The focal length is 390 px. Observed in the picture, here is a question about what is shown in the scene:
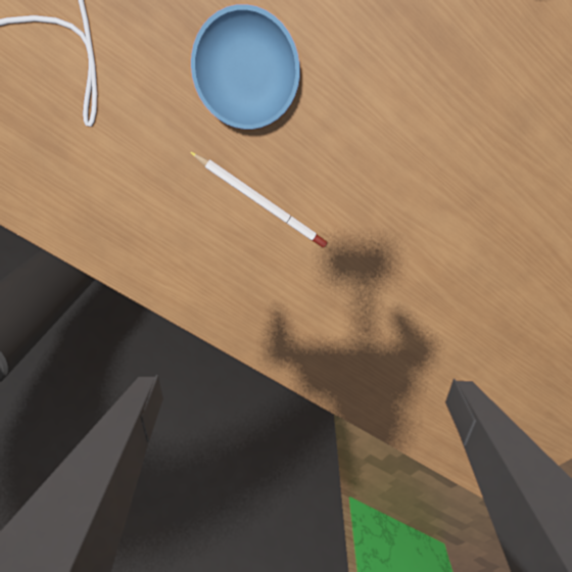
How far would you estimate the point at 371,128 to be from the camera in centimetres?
33.2

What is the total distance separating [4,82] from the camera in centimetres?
32.3

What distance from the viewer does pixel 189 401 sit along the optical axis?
2.654 feet

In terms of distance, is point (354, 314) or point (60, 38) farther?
point (354, 314)

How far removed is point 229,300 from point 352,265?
13.7cm

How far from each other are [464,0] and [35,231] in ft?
1.384

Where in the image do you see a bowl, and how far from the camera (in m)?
[245, 66], 0.308 m

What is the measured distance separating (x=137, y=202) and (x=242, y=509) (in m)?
0.594

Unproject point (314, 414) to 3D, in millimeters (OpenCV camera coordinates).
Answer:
(74, 338, 1035)

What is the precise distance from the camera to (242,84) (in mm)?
315

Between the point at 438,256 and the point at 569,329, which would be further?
the point at 569,329

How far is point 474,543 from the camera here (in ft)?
7.083

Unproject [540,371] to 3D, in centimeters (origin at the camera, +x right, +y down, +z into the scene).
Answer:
(29.9, 10.0, 46.1)

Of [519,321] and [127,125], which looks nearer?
[127,125]

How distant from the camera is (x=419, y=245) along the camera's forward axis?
38.5 cm

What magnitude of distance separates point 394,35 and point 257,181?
15.6cm

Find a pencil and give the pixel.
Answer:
(261, 200)

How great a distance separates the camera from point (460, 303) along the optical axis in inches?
16.43

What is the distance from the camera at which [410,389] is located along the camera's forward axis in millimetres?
482
